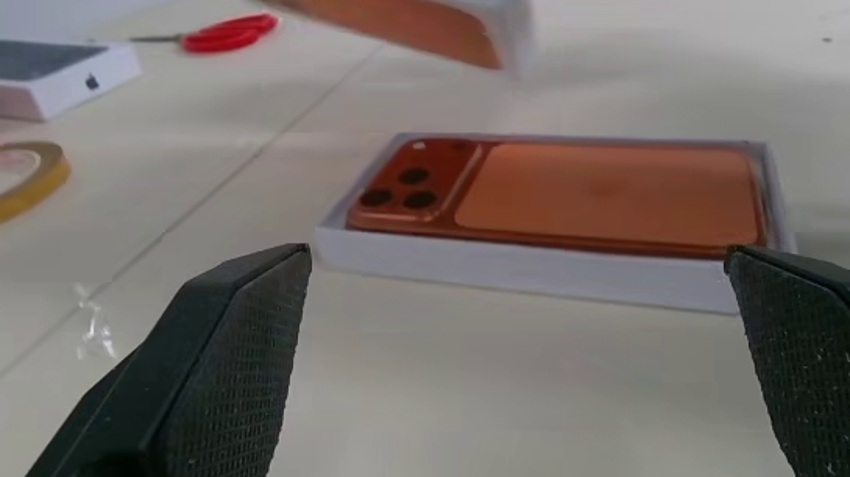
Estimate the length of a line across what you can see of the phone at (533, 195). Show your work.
Actual span ≈ 16.0 cm
Opposite edges: (362, 190), (764, 203)
Apparent span = √((764 − 362)² + (203 − 190)²) = 402 px
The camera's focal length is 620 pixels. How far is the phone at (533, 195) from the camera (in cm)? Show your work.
Distance from the camera = focal length × actual span / apparent span = 620 × 16.0 / 402 = 24.7 cm
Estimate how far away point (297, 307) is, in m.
0.10
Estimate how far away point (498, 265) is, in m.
0.23
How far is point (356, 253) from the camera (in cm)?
25.1
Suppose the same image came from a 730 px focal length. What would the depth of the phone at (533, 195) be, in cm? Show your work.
Distance from the camera = focal length × actual span / apparent span = 730 × 16.0 / 402 = 29.1 cm
